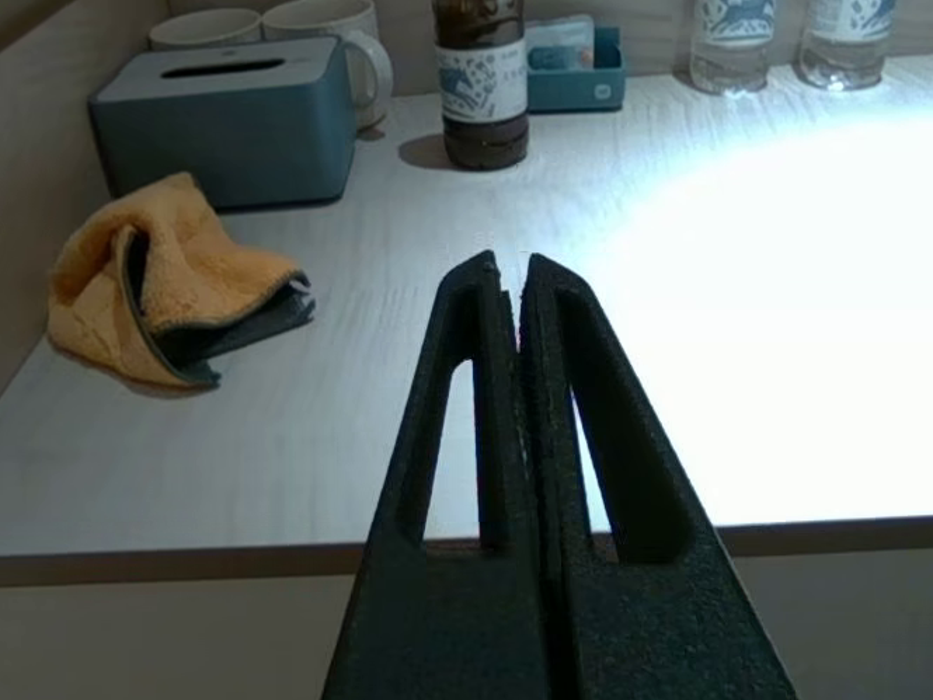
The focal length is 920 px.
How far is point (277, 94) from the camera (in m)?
0.60
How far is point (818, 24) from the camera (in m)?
0.72
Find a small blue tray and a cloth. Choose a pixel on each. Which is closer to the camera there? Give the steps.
Small blue tray: at (560, 89), depth: about 73.1 cm
Cloth: at (167, 296), depth: about 47.9 cm
Depths: 47.9 < 73.1
Closer: cloth
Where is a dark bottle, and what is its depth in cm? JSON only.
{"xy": [479, 2], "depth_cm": 60.2}
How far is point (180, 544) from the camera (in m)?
0.39
